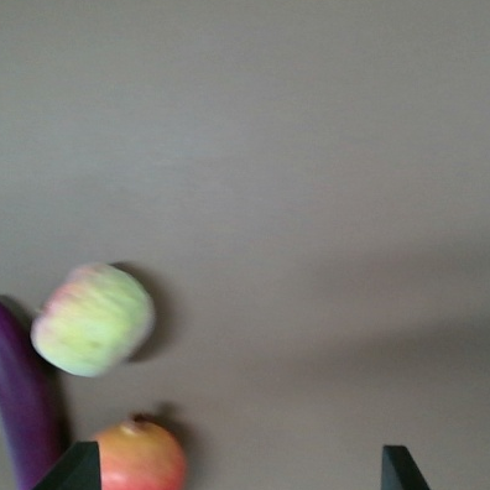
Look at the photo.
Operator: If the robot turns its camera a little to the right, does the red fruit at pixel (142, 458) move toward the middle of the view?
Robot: No.
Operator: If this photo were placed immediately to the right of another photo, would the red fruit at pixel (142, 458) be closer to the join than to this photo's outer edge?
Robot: Yes.
